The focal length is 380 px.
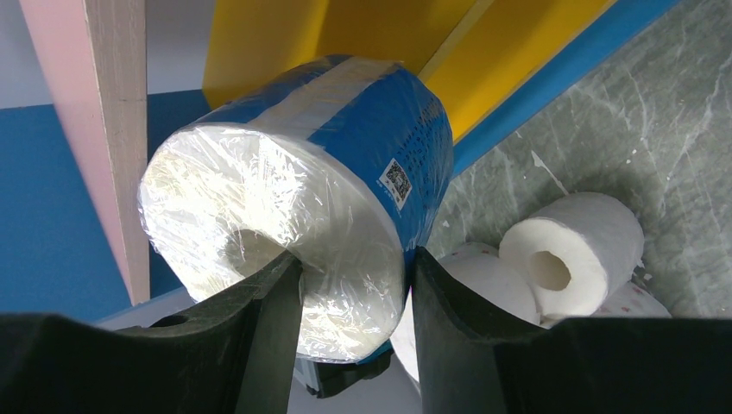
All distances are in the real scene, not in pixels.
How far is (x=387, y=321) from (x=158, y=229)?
0.088 m

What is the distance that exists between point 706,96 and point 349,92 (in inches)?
13.31

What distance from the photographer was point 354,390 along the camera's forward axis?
756 millimetres

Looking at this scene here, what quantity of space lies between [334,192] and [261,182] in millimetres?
23

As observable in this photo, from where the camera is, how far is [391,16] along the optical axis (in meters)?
0.185

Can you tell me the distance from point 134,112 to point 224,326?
78 mm

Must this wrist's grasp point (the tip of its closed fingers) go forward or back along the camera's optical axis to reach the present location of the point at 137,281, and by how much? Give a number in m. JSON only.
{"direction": "forward", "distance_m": 0.096}

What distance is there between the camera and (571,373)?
0.030 meters

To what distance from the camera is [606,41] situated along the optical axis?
1.124 ft

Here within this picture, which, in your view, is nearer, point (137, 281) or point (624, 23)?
point (137, 281)

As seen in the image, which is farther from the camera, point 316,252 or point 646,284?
point 646,284

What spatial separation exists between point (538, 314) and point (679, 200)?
0.167m

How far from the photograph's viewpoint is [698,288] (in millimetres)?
351

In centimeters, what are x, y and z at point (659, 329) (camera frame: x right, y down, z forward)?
(2.5, 1.1, 3.3)

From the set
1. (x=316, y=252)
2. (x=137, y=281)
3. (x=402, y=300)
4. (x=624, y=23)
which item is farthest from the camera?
(x=624, y=23)

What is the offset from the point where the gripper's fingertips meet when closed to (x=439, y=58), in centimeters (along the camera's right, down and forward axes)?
(3.8, -8.9, 2.9)

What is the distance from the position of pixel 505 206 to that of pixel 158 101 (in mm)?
419

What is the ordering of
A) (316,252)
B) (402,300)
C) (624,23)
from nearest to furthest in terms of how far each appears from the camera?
(402,300) → (316,252) → (624,23)

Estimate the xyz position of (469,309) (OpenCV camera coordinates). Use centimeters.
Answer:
(2.2, 2.3, 8.4)

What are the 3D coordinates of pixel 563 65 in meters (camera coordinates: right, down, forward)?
(0.192, -0.141, 0.376)

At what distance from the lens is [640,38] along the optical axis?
33.1 cm

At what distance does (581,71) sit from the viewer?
366mm

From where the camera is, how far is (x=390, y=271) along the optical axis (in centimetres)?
11.6

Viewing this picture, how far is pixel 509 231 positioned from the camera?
0.371 metres

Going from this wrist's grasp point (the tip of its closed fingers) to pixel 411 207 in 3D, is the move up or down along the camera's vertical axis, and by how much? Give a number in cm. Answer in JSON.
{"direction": "up", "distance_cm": 1.8}

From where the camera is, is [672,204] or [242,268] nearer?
[242,268]

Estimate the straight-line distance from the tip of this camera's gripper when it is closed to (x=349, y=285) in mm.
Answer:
29
